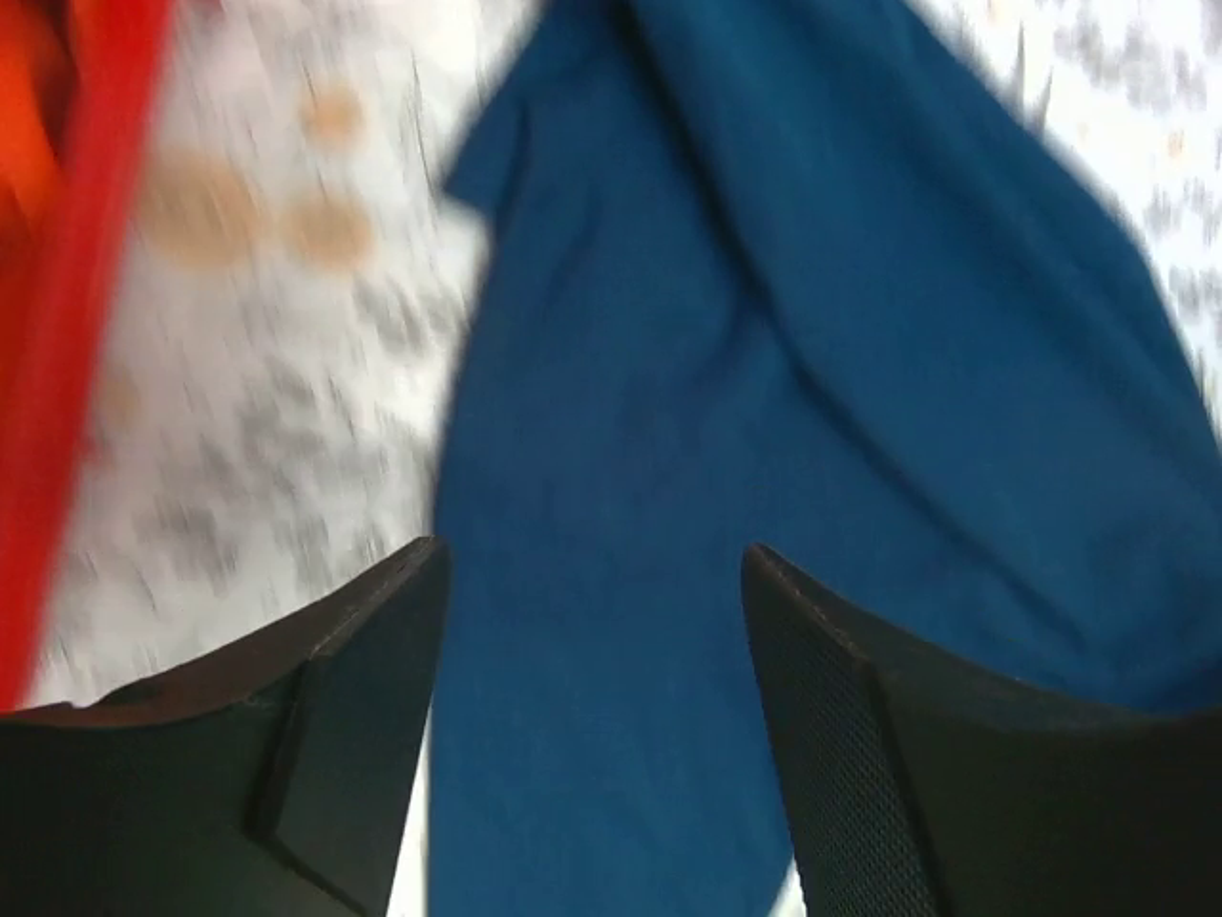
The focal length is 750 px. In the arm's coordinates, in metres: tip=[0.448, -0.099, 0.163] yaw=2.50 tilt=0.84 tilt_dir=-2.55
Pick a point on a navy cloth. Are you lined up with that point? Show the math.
Navy cloth: at (808, 310)
Where the gripper would land if lowered straight down: (463, 478)
Offset right in the image ≈ 0.142 m
Offset up in the image ≈ 0.066 m
Image right, in the arm's axes = (cos(yaw), sin(yaw)) = (cos(2.50), sin(2.50)) = (-0.801, 0.598)
Image up, in the arm's axes = (-sin(yaw), cos(yaw)) = (-0.598, -0.801)
Move = offset right × image right + offset up × image up = 0.142 × (-0.801, 0.598) + 0.066 × (-0.598, -0.801) = (-0.153, 0.032) m
Target = tip + move = (0.448, -0.099) + (-0.153, 0.032) = (0.295, -0.067) m
Distance to move = √((-0.153)² + 0.032²) = 0.156 m
Lined up (within 0.02 m)? 0.156 ≥ 0.02, so no
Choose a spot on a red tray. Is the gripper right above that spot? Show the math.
Red tray: at (58, 325)
Where the gripper would land if lowered straight down: (463, 478)
Offset right in the image ≈ -0.107 m
Offset up in the image ≈ 0.049 m
Image right, in the arm's axes = (cos(yaw), sin(yaw)) = (cos(2.50), sin(2.50)) = (-0.801, 0.598)
Image up, in the arm's axes = (-sin(yaw), cos(yaw)) = (-0.598, -0.801)
Move = offset right × image right + offset up × image up = -0.107 × (-0.801, 0.598) + 0.049 × (-0.598, -0.801) = (0.056, -0.103) m
Target = tip + move = (0.448, -0.099) + (0.056, -0.103) = (0.504, -0.202) m
Distance to move = √(0.056² + (-0.103)²) = 0.117 m
Lined up (within 0.02 m)? 0.117 ≥ 0.02, so no
